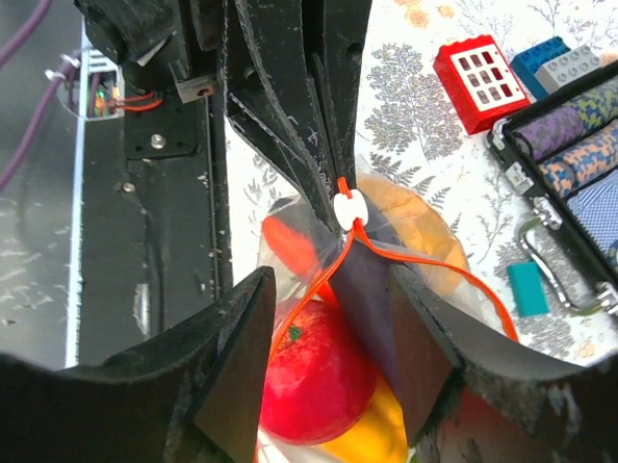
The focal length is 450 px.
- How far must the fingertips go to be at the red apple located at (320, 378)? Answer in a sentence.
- The gap between the jaw tips and the red apple located at (320, 378) is about 3.5 inches.
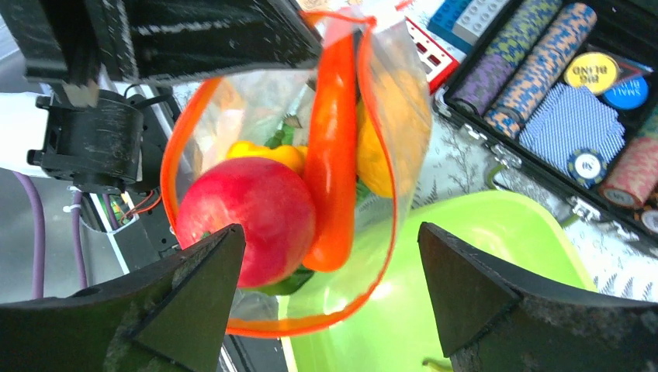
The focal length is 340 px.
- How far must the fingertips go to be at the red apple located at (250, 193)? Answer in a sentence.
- The gap between the jaw tips and the red apple located at (250, 193) is about 1.8 inches.
